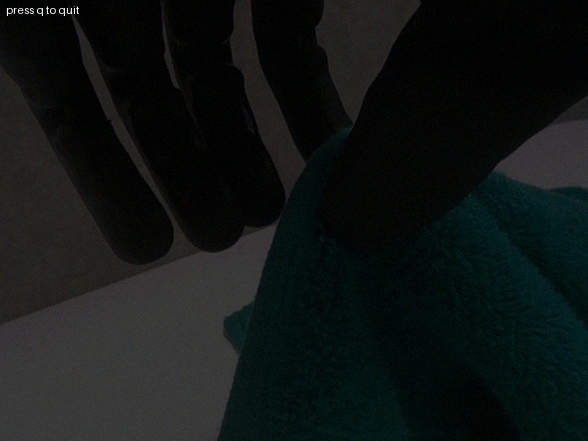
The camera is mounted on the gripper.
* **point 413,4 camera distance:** 31.3 in
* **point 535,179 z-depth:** 25.9 in
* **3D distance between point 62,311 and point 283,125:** 15.9 in
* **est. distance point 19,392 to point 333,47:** 24.1 in
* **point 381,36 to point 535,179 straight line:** 12.5 in
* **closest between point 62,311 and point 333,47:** point 62,311
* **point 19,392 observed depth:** 16.5 in
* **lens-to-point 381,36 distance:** 30.7 in
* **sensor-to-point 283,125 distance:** 29.0 in
